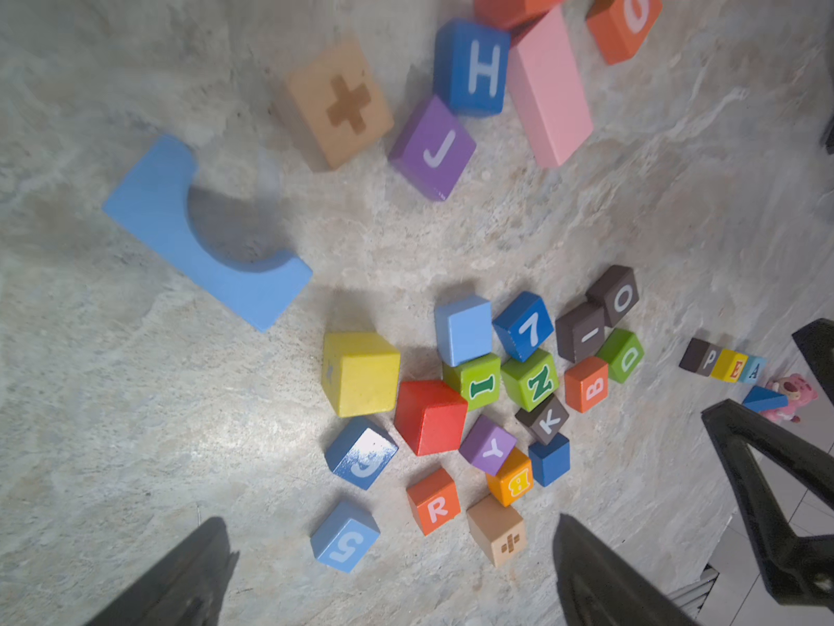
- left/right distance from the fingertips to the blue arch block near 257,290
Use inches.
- 1.9 inches to the left
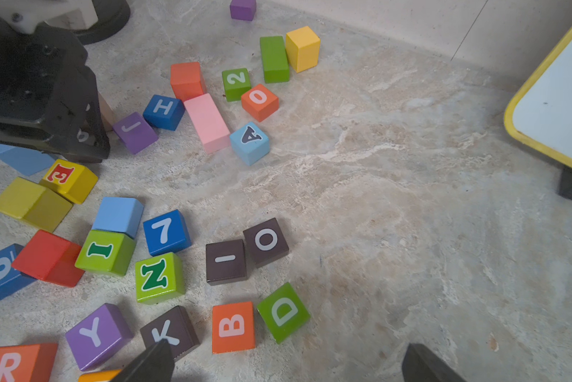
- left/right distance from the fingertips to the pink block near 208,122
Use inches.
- 3.3 inches to the left
